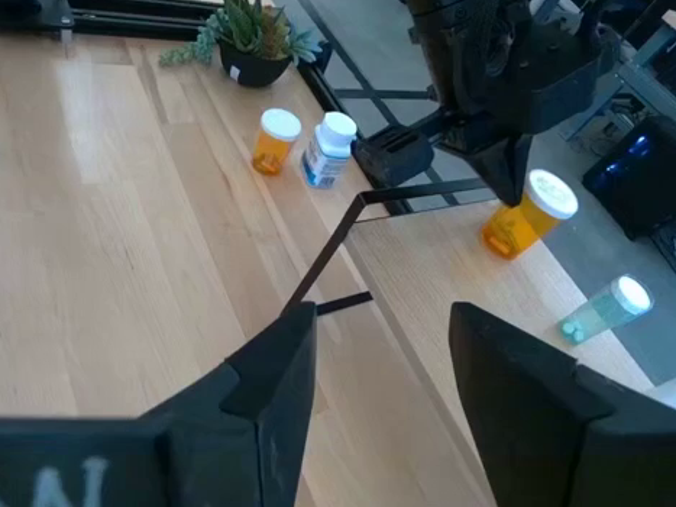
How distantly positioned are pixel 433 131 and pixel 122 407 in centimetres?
30.4

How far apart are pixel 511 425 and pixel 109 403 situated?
0.348 metres

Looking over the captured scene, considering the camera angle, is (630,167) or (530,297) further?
(630,167)

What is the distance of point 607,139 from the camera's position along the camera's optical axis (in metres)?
3.087

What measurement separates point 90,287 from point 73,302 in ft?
0.062

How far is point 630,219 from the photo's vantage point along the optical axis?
2629mm

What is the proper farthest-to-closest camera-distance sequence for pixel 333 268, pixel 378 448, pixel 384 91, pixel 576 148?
1. pixel 576 148
2. pixel 384 91
3. pixel 333 268
4. pixel 378 448

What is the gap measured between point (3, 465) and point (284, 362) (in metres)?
0.045

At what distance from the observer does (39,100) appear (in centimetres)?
49.4

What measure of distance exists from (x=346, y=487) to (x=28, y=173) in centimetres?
40.5

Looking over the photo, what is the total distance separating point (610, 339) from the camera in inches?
15.08

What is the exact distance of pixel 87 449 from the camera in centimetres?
3.4

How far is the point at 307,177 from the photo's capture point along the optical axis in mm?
576

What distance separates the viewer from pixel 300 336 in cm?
8.8

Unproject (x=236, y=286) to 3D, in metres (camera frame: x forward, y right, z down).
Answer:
(0.452, -0.098, 0.031)

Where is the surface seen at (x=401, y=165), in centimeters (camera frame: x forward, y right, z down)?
(29.1, 4.0, -5.5)

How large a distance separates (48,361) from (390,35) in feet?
10.353

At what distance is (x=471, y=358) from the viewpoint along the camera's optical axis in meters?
0.092

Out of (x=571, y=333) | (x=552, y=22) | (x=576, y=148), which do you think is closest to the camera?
(x=552, y=22)

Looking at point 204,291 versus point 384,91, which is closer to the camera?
point 204,291

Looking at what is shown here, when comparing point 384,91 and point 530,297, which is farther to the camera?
point 384,91

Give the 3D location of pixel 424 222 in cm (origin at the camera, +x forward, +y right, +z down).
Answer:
(38.2, 7.1, -2.6)

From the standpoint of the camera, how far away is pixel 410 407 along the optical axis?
0.444 metres
